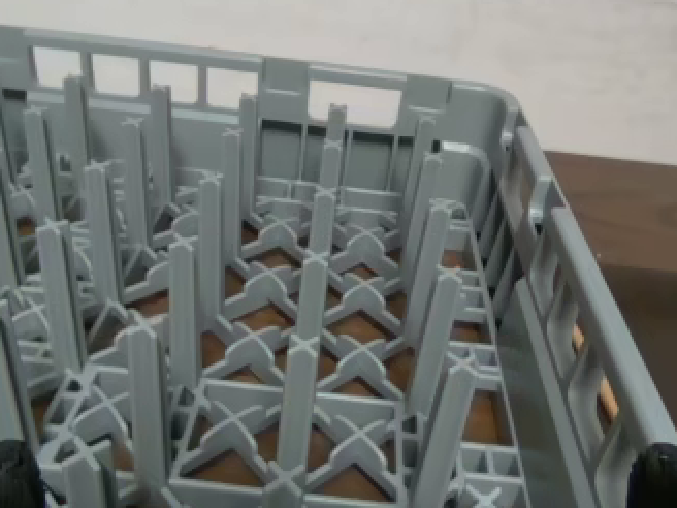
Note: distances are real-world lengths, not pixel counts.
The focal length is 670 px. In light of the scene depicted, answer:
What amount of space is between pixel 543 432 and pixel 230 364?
0.144 metres

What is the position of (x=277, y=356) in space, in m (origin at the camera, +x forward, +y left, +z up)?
(0.337, 0.031, -0.051)

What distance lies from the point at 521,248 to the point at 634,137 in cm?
33.4

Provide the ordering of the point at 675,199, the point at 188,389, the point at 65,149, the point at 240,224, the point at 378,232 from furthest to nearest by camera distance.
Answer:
the point at 675,199 → the point at 65,149 → the point at 378,232 → the point at 240,224 → the point at 188,389

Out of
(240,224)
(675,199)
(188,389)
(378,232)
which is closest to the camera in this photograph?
(188,389)

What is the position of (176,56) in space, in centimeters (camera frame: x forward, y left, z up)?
(44.3, 10.8, 13.1)

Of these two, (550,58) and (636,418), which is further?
(550,58)

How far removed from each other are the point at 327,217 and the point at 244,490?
16.1 cm

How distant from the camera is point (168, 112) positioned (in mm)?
410

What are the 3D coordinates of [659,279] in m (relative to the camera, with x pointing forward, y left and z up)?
(0.436, -0.208, -0.017)

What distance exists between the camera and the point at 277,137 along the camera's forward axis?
1.516 ft

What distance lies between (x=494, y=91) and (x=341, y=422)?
247 mm

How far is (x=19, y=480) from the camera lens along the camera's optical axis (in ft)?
0.292

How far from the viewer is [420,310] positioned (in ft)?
1.112

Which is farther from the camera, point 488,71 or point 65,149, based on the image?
point 488,71

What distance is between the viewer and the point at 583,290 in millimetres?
259

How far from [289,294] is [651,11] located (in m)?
0.399

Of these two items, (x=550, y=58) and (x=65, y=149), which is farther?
(x=550, y=58)

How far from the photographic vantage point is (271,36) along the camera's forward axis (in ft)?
1.873

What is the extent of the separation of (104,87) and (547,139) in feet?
1.317

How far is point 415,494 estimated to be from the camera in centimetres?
25.3

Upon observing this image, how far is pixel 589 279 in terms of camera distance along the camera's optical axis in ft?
0.859

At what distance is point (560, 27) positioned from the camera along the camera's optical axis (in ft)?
1.835
